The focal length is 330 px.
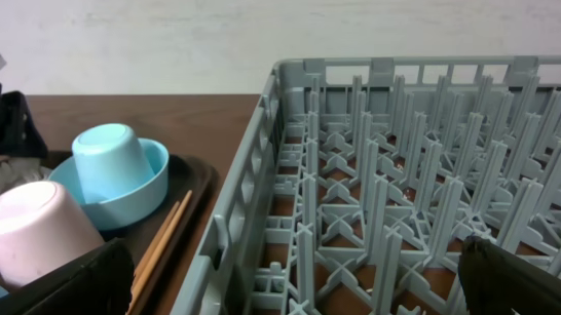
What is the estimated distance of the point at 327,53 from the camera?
1.788 feet

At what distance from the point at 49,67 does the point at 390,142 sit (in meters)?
0.63

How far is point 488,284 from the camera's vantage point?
8.2 centimetres

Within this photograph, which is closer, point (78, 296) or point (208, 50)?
point (78, 296)

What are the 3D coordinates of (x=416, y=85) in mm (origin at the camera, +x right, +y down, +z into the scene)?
(186, -98, 446)

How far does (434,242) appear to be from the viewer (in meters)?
0.27

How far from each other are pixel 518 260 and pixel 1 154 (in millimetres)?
380

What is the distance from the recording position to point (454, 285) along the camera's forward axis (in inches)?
9.32

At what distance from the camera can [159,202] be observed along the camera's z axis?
0.36 metres

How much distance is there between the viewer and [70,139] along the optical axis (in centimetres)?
50.7

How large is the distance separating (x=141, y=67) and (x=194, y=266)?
0.52m

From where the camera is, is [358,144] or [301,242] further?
[358,144]

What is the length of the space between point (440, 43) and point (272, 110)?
1.051 ft

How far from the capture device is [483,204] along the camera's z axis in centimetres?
31.3

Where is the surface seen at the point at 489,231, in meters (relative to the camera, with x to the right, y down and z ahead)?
(0.190, 0.067, 0.298)

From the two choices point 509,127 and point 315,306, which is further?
point 509,127

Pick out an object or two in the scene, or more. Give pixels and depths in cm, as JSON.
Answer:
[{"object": "light-blue bowl", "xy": [133, 194], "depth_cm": 32.5}]

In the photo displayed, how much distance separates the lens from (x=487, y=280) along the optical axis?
82mm
